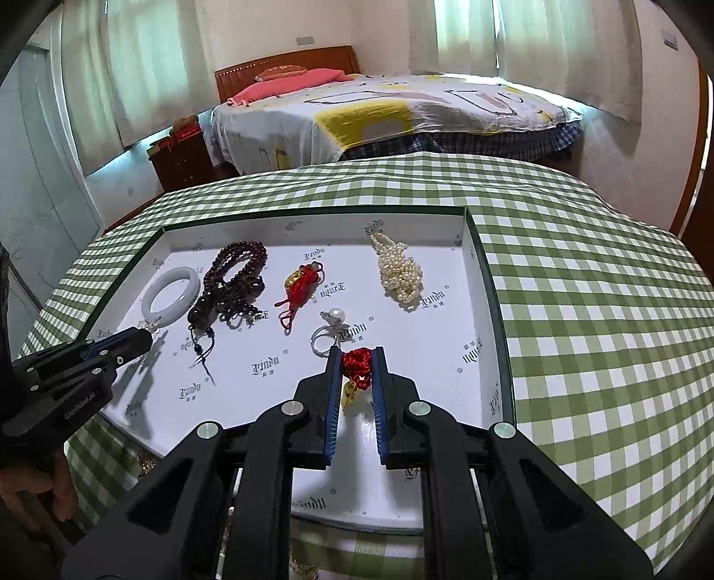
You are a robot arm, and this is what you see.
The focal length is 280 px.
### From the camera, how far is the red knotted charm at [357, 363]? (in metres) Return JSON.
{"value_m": 0.121}

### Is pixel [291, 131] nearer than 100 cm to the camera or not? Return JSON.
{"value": true}

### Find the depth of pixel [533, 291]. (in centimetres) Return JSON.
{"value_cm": 17.9}

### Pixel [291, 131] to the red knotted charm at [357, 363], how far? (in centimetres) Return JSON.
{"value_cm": 58.1}

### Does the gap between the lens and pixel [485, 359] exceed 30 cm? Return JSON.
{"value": false}

